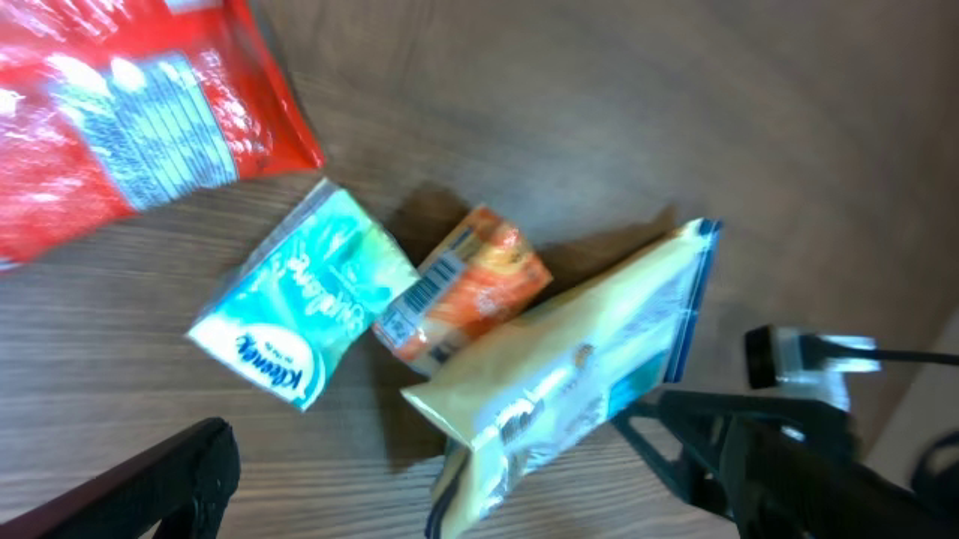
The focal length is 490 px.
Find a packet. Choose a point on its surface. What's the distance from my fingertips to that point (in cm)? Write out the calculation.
Where the fingertips would meet: pixel (475, 442), depth: about 9.5 cm
Packet: pixel (327, 270), depth: about 17.7 cm
Forward = object depth - fingertip depth = 17.7 - 9.5 = 8.2 cm
Right of the fingertips: about -5.5 cm
Down from the fingertips: about -3.4 cm
Distance = sqrt(forward^2 + right^2 + down^2) = sqrt(8.2^2 + (-5.5)^2 + (-3.4)^2) = 10.4 cm
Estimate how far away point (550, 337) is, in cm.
22.9
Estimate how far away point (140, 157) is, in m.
0.134
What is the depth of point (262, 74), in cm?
15.4
